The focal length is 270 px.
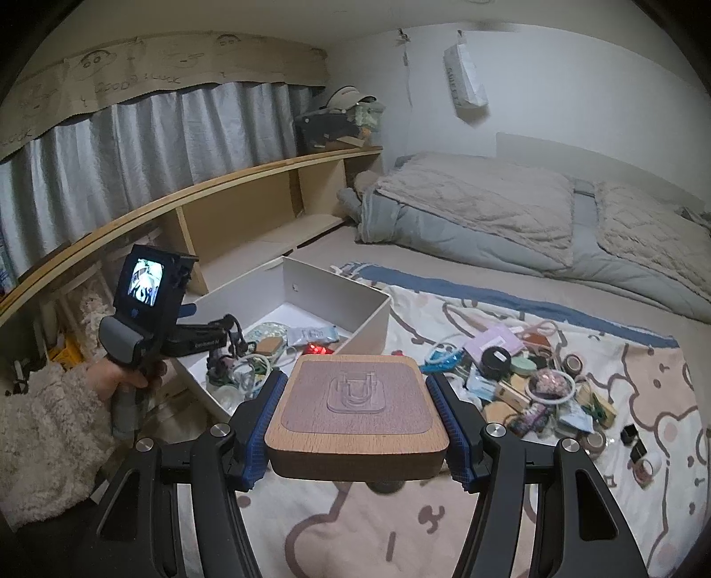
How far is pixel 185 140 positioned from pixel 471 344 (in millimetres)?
1058

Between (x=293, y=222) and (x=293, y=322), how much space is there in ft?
2.36

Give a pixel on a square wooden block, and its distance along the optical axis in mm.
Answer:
(307, 400), 98 mm

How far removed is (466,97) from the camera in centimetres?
78.2

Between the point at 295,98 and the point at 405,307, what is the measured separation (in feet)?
3.93

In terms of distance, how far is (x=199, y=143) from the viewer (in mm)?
746

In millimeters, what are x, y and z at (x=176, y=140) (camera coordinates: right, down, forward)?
(-625, -571, 666)

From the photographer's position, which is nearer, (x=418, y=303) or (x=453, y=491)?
(x=453, y=491)

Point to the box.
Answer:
[369,320]

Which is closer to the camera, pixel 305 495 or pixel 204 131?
pixel 305 495

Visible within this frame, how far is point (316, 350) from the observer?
17.76 inches

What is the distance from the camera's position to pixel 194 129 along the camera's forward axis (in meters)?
0.70

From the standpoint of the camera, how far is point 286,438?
80 mm

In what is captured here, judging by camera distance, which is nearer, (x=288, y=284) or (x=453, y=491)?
(x=453, y=491)

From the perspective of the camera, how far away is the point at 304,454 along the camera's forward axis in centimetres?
7.5

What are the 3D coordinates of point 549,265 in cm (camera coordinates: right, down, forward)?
(57.2, -12.1, 66.9)

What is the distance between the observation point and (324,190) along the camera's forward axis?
1104mm

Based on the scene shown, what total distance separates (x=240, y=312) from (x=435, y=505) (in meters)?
0.47

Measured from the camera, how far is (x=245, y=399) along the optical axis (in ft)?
1.26
